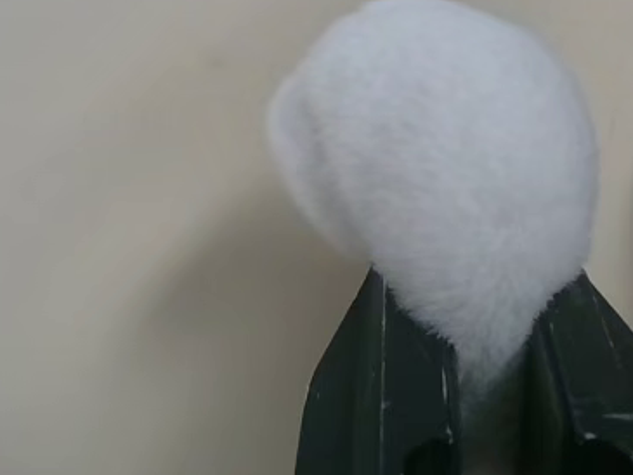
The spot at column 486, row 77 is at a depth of 7.2 cm.
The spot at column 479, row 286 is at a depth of 6.7 cm.
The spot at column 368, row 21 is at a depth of 8.1 cm.
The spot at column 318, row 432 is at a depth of 6.4 cm.
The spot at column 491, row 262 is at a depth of 6.8 cm.
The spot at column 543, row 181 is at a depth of 7.0 cm.
